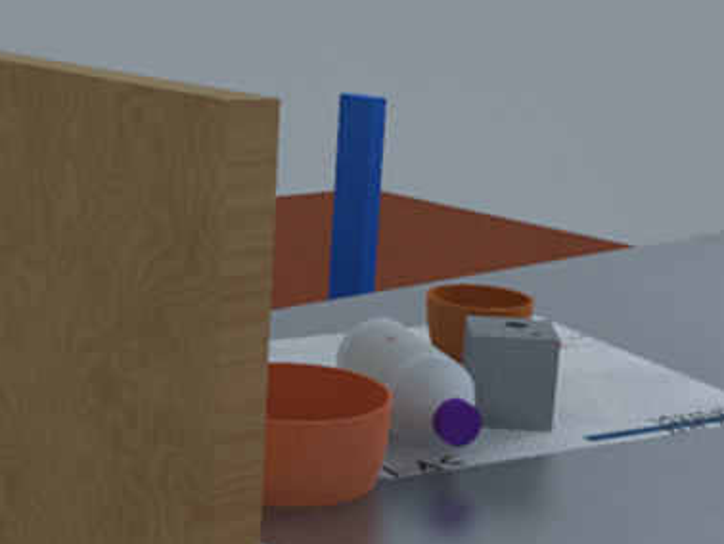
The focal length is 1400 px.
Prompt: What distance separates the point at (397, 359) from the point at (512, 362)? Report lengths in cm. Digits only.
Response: 9.2

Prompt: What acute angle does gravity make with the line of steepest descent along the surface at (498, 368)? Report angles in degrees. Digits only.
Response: 0

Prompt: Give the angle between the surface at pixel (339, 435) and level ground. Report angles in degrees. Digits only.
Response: 89

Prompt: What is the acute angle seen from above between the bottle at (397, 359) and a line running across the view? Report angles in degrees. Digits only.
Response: 69

